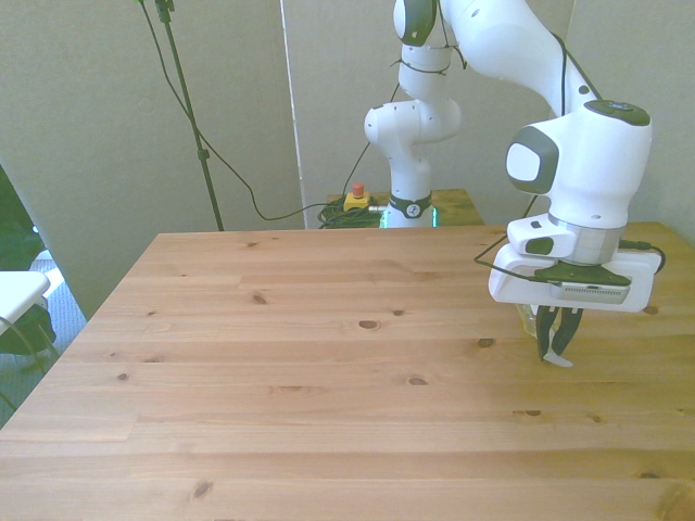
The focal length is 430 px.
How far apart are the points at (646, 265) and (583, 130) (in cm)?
19.1
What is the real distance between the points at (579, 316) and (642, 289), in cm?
8.0
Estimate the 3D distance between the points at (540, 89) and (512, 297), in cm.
33.6
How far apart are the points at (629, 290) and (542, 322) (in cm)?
11.1
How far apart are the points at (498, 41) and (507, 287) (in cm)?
35.5
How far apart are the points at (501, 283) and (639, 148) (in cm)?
21.4
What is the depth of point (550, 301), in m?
0.565
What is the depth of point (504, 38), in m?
0.612
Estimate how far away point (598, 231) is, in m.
0.490
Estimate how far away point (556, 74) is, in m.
0.629
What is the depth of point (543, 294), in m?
0.562
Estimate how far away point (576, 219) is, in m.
0.497
